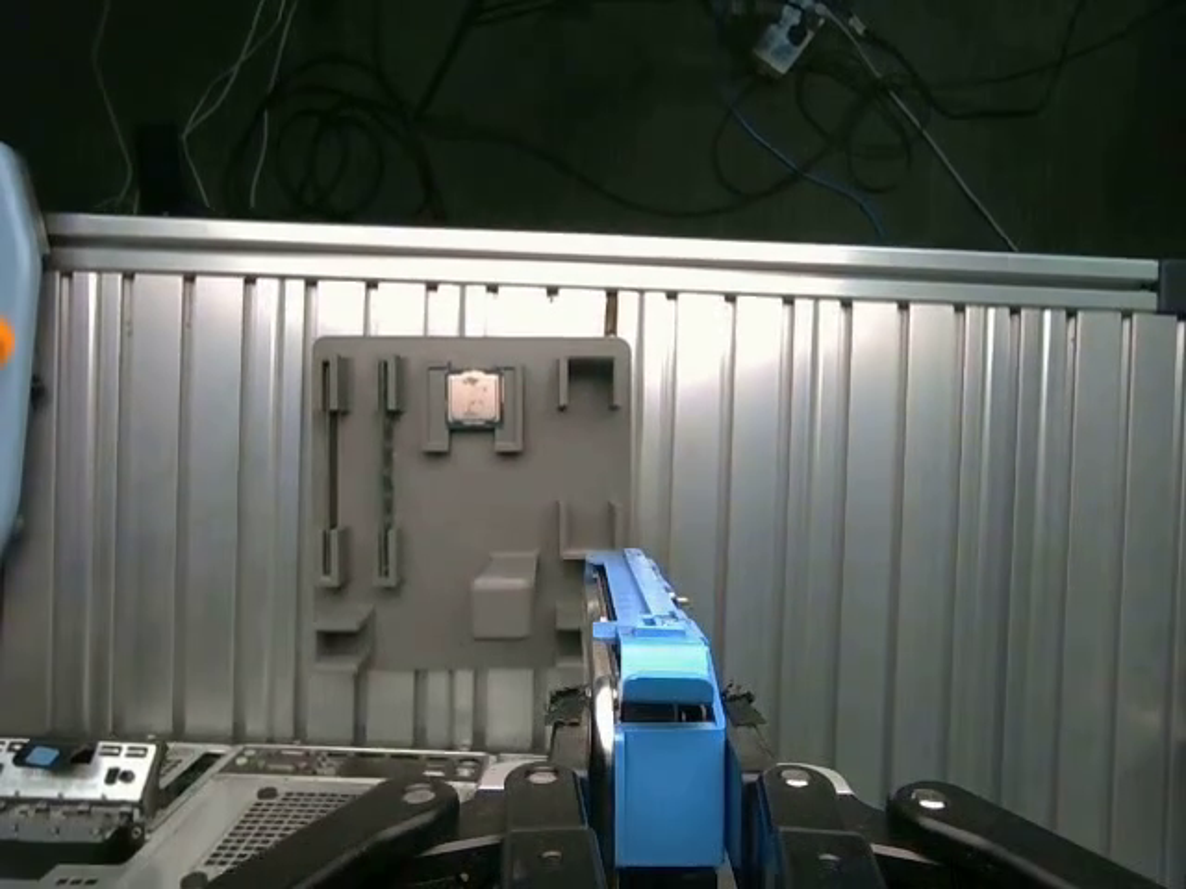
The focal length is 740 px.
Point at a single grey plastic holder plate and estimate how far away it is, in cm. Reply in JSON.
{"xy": [473, 499], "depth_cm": 47.7}
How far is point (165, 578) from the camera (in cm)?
47.9
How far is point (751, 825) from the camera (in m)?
0.12
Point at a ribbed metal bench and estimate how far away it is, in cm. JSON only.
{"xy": [925, 556], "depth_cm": 49.8}
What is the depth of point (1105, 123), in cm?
133.9
